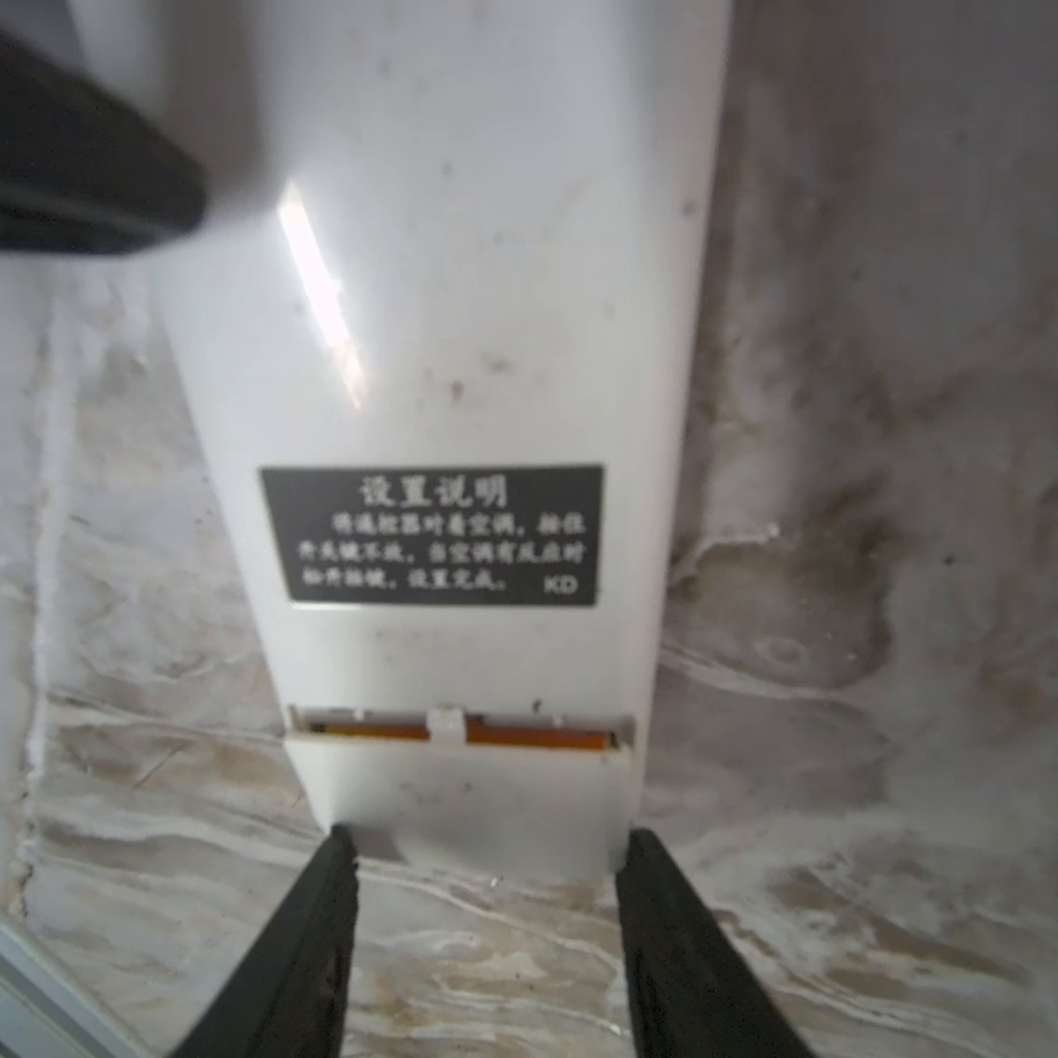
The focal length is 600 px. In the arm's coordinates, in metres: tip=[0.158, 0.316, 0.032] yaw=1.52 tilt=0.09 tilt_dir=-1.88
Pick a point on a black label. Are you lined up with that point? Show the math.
Black label: at (399, 534)
Going straight down, the gripper lands at: (481, 864)
Gap right in the picture ~ -0.008 m
Gap up in the picture ~ 0.057 m
Picture right, in the arm's axes = (cos(yaw), sin(yaw)) = (cos(1.52), sin(1.52)) = (0.051, 0.999)
Picture up, in the arm's axes = (-sin(yaw), cos(yaw)) = (-0.999, 0.051)
Move = gap right * picture right + gap up * picture up = -0.008 * (0.051, 0.999) + 0.057 * (-0.999, 0.051) = (-0.057, -0.005) m
New position = tip + move = (0.158, 0.316) + (-0.057, -0.005) = (0.101, 0.311) m
Distance to move = sqrt((-0.057)**2 + (-0.005)**2) = 0.057 m
Lined up (within 0.02 m)? 0.057 >= 0.02, so no
